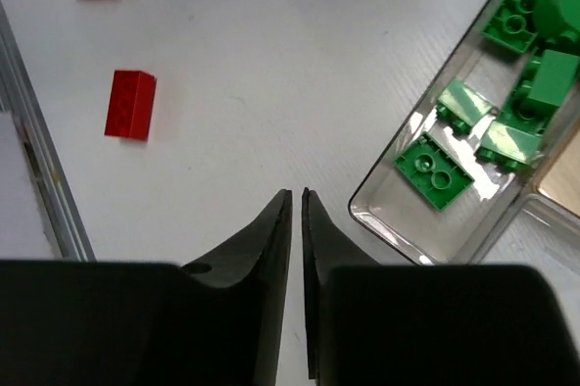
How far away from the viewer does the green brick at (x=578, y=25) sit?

21.7 centimetres

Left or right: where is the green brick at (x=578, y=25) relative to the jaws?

right

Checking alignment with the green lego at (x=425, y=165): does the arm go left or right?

right

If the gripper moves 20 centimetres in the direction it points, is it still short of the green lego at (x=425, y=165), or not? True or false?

false

